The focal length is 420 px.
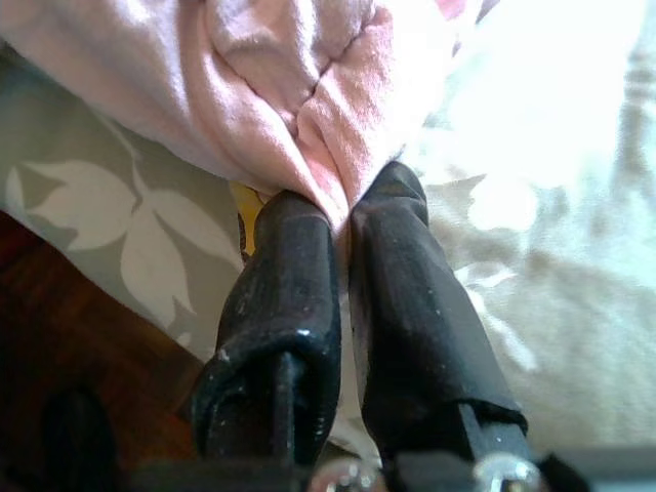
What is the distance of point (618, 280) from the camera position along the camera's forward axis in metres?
0.11

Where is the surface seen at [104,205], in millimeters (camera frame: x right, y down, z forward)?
(-77, -13, 143)

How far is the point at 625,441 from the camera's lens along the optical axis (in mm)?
109

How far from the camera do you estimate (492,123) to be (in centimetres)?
11.2

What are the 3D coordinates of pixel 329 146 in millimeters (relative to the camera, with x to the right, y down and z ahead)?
(1, -20, 83)

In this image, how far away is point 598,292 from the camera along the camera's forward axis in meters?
0.11

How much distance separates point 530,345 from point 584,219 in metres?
0.04

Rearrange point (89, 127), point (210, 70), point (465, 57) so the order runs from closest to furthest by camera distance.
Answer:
1. point (210, 70)
2. point (465, 57)
3. point (89, 127)

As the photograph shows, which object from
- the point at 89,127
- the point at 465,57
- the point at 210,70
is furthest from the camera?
the point at 89,127

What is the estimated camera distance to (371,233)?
7.1cm

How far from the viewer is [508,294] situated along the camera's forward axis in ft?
0.36

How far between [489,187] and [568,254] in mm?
29

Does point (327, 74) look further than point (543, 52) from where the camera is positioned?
No

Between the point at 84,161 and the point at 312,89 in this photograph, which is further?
the point at 84,161

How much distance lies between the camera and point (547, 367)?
111mm

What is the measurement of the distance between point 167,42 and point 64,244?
0.10 meters

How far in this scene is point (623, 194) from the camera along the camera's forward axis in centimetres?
11.4

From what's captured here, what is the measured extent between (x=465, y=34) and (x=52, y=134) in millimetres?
136

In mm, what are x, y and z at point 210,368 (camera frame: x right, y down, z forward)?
(-18, 19, 64)

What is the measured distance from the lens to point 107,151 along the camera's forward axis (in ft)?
0.45

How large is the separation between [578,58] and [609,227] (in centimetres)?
5.1

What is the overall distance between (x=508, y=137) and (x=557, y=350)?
6.0 cm
